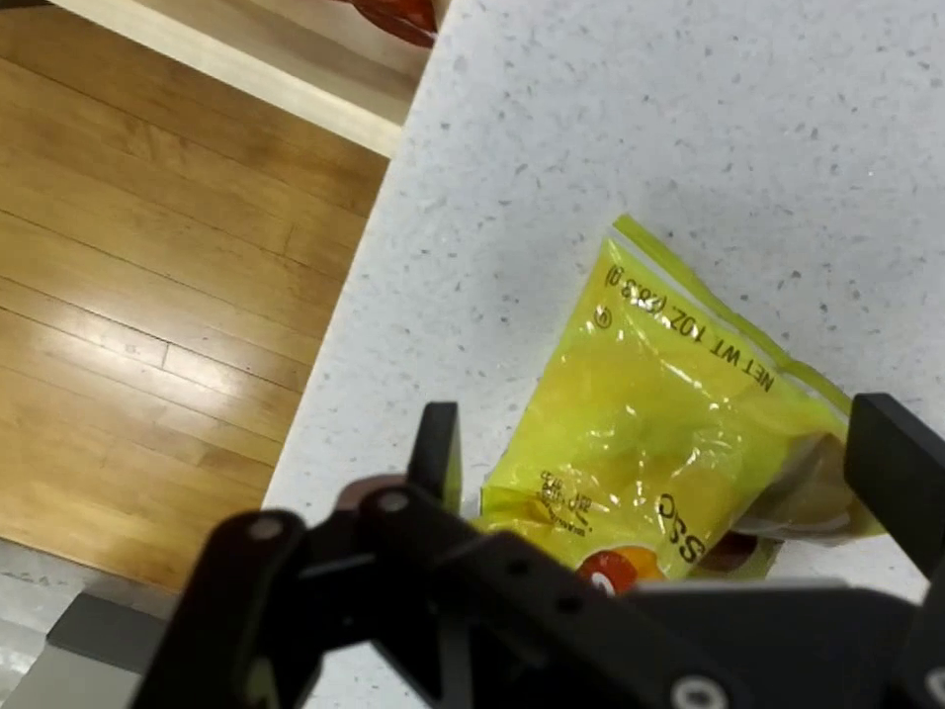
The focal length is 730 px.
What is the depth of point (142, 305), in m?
1.316
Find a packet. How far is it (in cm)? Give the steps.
Position in the image: (676, 420)
Opposite edges: (545, 368), (876, 531)
Size in the image = sqrt((876 - 545)^2 + (531 - 368)^2) = 369 px
Real size: about 10.1 cm
Depth = focal length * real size / size in the image = 730 * 10.1 / 369 = 20.0 cm
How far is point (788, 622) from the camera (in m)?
0.091
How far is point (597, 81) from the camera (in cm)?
18.9
